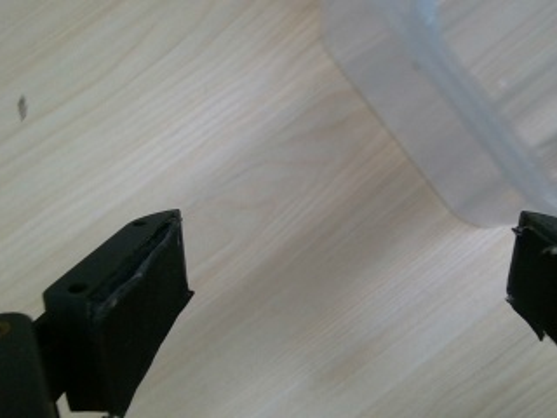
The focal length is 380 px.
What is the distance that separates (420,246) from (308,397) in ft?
0.356

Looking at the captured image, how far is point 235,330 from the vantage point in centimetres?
22.4

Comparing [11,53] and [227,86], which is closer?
[227,86]

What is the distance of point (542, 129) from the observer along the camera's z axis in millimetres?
214

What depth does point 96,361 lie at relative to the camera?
66 mm

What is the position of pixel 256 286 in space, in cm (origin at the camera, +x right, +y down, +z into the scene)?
(-1.2, 4.6, 22.5)

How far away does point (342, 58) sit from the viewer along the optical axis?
0.228 metres

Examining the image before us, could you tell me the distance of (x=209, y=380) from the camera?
0.731 ft

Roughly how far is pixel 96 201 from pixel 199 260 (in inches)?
2.94

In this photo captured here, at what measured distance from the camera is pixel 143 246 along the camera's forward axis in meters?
0.081

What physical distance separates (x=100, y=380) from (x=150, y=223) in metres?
0.035

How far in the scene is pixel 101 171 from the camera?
0.245 m

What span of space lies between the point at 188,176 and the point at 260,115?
0.189ft

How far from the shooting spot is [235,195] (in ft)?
0.763

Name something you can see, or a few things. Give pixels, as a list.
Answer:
- box [502,114]

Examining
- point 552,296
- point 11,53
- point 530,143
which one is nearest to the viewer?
point 552,296

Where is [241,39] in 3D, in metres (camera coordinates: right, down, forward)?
(-0.023, -0.108, 0.243)

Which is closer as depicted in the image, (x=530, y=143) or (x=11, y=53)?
(x=530, y=143)
